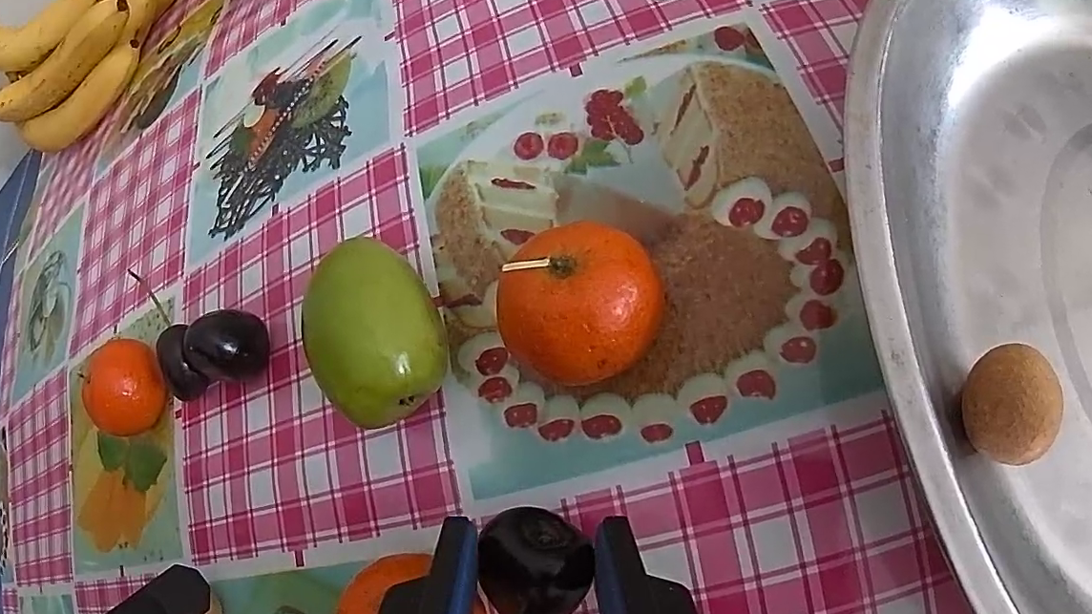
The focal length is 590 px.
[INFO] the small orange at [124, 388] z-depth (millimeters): 188
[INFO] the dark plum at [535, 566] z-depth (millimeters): 118
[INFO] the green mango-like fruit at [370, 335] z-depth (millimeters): 134
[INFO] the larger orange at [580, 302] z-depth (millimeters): 117
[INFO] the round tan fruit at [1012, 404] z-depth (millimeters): 85
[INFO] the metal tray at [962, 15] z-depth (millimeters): 102
